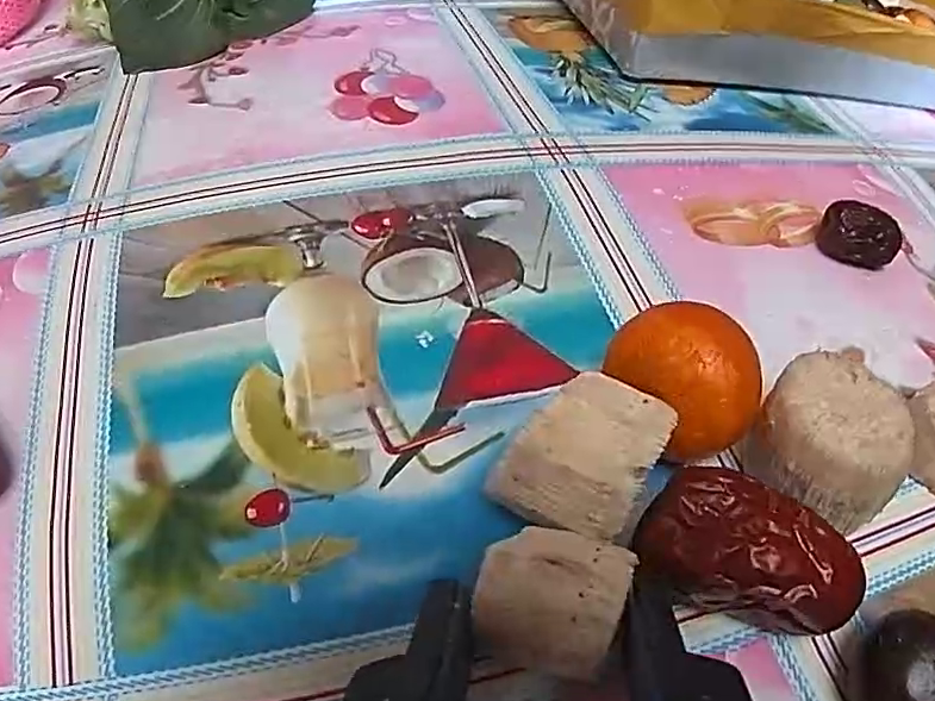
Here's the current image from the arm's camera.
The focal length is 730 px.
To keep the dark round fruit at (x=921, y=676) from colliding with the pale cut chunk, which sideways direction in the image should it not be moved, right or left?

Left.

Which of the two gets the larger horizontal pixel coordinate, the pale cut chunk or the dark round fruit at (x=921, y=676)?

The dark round fruit.

